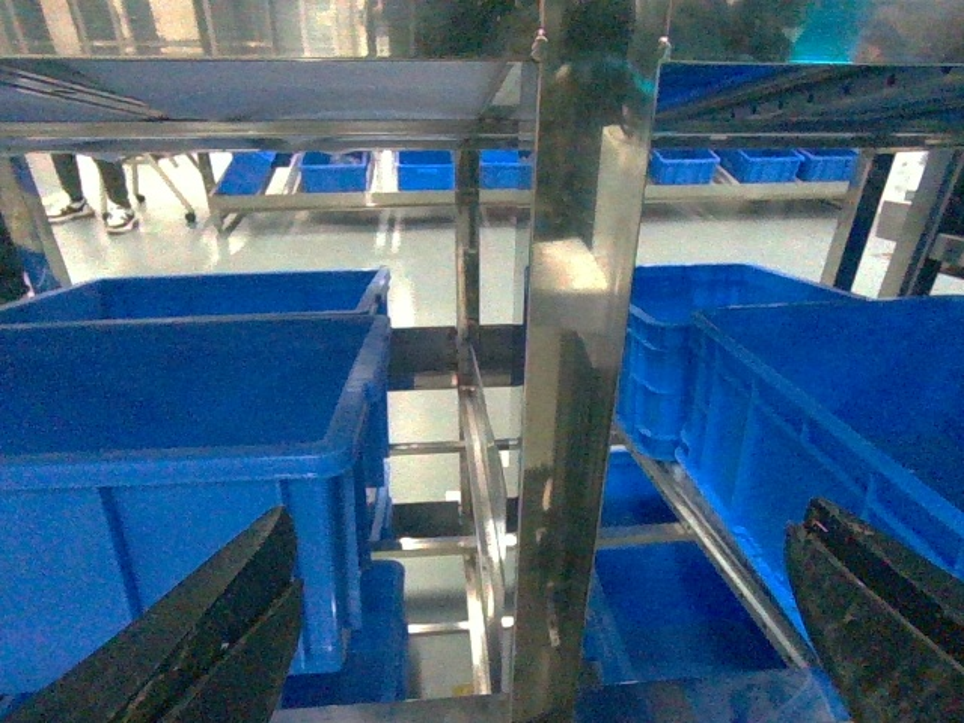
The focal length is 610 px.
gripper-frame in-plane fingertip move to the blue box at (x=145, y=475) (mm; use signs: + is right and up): -201, -146
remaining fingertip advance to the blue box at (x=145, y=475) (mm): 186
